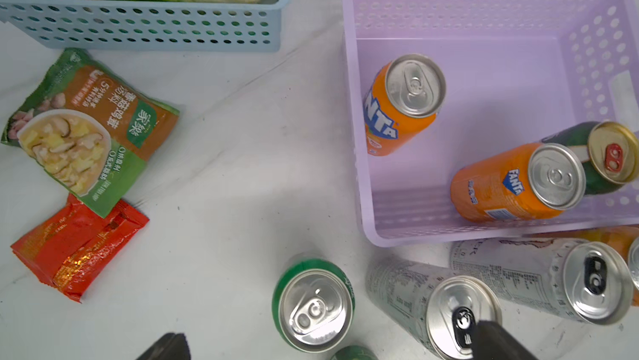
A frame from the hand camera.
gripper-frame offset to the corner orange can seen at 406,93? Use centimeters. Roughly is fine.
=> The gripper should go 8 cm right, 4 cm up and 18 cm forward.
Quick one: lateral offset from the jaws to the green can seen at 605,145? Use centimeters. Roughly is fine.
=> From here, 25 cm right.
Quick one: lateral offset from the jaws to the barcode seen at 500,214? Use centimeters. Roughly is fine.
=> From here, 18 cm right.
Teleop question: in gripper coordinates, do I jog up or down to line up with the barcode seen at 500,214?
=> To aim directly at the barcode seen at 500,214, the end effector must shift, in its own frame, down.
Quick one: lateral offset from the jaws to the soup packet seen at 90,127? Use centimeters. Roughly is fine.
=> From here, 23 cm left.
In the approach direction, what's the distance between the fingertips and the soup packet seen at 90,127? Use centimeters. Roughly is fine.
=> 23 cm ahead.
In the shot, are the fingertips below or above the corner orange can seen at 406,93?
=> The fingertips appear below the corner orange can seen at 406,93 in the shot.
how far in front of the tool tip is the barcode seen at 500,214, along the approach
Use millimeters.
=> 169 mm forward.
